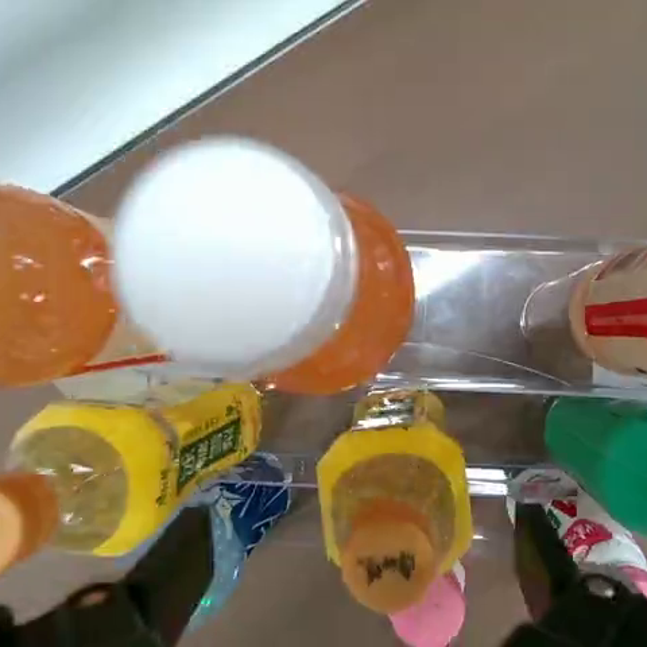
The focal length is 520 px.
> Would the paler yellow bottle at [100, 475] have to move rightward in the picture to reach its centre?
yes
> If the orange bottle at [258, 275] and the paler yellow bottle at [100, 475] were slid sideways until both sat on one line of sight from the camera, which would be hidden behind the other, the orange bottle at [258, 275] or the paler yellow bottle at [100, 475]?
the paler yellow bottle
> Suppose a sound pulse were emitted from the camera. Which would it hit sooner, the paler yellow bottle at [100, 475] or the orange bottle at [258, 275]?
the orange bottle
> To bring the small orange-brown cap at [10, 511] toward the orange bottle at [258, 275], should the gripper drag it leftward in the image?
no
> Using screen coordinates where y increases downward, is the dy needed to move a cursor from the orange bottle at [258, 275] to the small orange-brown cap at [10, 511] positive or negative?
positive
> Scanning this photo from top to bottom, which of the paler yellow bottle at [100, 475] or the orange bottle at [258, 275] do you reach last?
the paler yellow bottle
